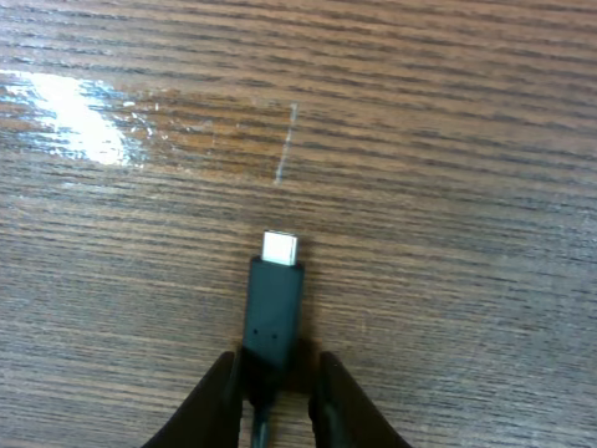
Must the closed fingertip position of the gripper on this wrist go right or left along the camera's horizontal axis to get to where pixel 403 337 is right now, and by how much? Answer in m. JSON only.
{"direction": "right", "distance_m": 0.029}

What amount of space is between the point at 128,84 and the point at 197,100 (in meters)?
0.01

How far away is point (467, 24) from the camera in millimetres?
84

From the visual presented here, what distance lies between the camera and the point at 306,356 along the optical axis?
0.309 ft

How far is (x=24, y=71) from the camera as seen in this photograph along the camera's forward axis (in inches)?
3.30

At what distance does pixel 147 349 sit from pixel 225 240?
0.03m

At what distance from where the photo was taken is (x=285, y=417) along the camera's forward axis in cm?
9.7

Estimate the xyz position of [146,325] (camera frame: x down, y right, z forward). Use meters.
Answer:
(0.024, -0.036, 0.093)

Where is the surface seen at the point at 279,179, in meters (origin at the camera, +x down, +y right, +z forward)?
(-0.010, -0.004, 0.088)

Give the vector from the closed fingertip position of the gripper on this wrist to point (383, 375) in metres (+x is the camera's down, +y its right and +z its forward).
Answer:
(0.001, 0.025, 0.001)

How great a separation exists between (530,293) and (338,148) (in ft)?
0.18

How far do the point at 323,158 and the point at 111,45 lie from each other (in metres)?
0.05

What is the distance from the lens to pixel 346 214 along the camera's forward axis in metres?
0.09

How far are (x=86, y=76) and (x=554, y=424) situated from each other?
0.13 meters

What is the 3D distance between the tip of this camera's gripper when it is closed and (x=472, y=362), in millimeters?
45

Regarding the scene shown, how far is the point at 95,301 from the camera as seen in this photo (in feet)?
0.30

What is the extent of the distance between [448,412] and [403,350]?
1.9 cm

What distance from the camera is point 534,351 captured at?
0.10 meters

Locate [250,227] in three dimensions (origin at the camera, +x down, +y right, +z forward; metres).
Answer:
(0.001, -0.011, 0.089)

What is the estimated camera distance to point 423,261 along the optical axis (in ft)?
0.30

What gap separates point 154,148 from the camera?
8.7cm
